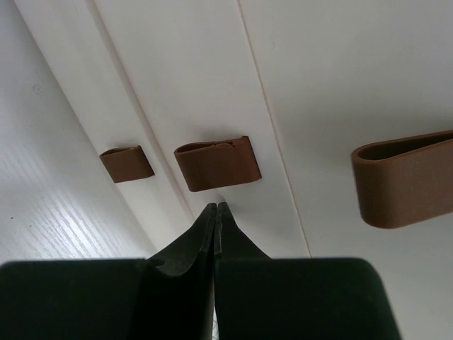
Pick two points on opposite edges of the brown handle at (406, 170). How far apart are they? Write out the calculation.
True span: about 2.2 cm
Opposite edges: (401, 139), (414, 221)
Span in the image = sqrt((414 - 401)^2 + (221 - 139)^2) = 83 px
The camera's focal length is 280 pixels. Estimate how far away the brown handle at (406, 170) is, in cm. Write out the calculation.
Distance = focal length * true span / span in the image = 280 * 2.2 / 83 = 7.4 cm
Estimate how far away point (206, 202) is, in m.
0.16
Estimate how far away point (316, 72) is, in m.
0.08
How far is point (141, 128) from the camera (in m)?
0.15
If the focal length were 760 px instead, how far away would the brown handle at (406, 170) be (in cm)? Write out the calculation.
Distance = focal length * true span / span in the image = 760 * 2.2 / 83 = 20.1 cm
